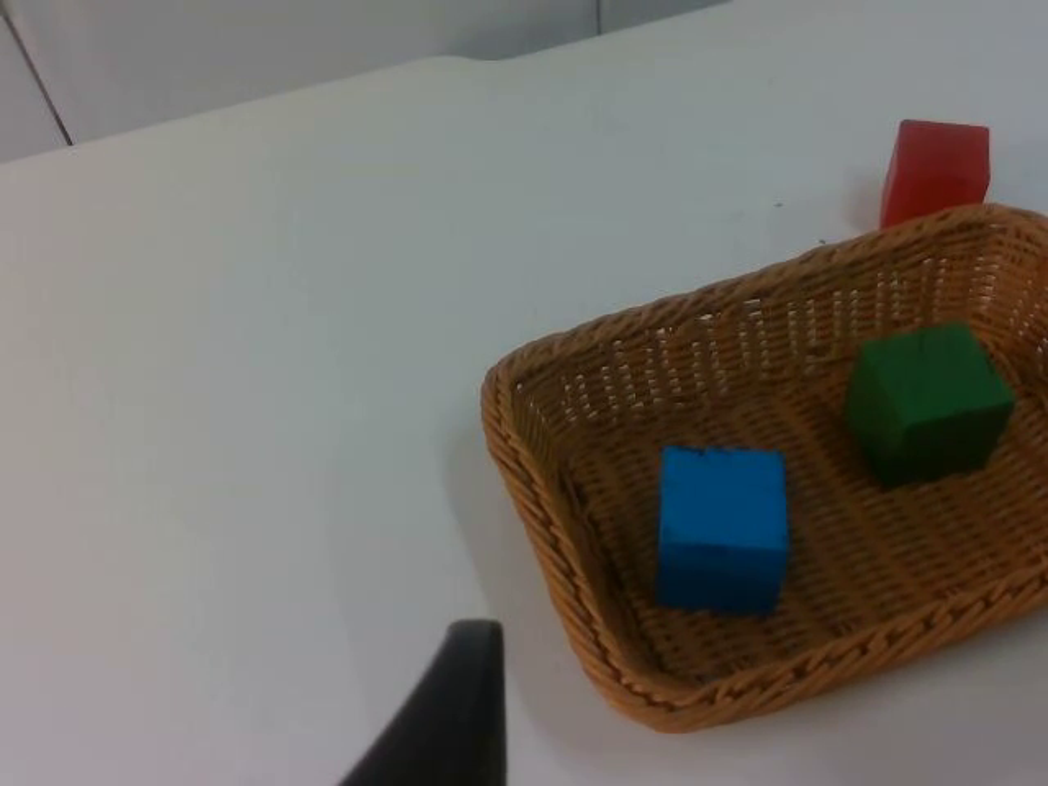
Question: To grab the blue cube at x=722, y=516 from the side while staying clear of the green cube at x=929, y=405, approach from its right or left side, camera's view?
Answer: left

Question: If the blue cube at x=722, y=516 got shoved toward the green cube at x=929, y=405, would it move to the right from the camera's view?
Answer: yes

